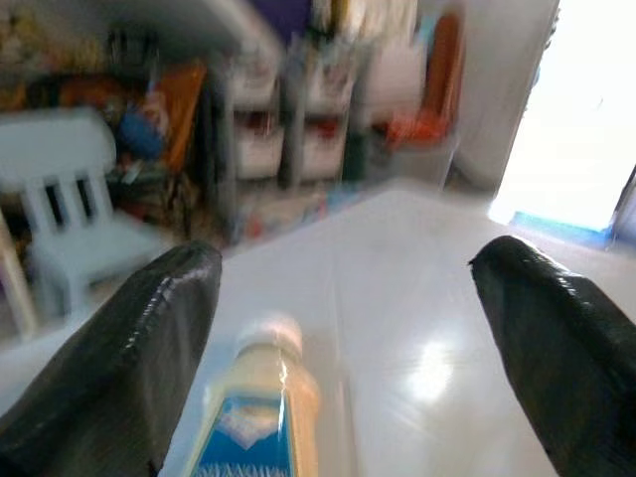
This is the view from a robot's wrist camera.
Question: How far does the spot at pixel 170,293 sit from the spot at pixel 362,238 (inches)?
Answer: 14.6

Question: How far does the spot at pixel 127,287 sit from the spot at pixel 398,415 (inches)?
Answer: 8.2

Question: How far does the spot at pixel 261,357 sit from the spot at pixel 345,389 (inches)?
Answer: 2.4

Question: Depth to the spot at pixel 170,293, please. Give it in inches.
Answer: 2.9

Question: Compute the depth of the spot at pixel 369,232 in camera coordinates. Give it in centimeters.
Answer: 45.3

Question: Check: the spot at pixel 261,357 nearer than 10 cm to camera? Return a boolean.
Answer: false

